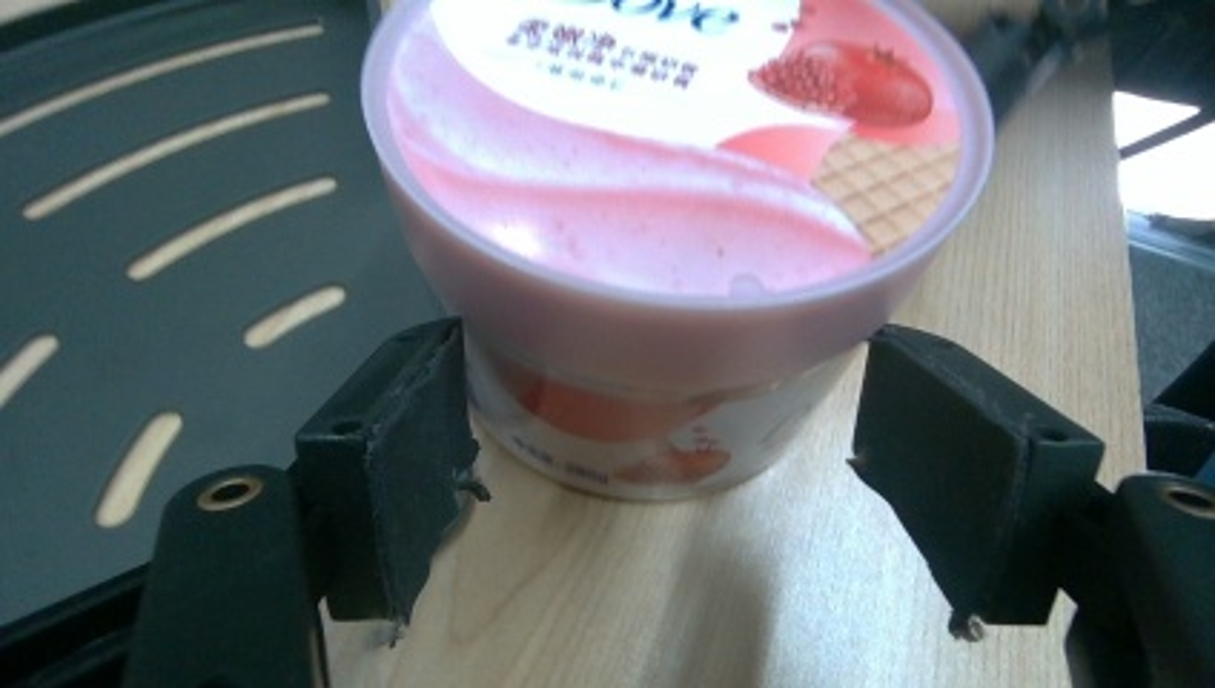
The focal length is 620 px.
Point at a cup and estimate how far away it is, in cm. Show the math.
Location: (686, 173)
Opposite edges: (411, 249), (938, 249)
Size in pixels = 938 - 411 = 527 px
Physical size: about 6.6 cm
Depth = focal length * physical size / size in pixels = 620 * 6.6 / 527 = 7.8 cm
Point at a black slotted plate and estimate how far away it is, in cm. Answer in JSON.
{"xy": [153, 356], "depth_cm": 14.4}
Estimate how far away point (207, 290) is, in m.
0.155
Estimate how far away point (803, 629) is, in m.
0.120
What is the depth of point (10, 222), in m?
0.164
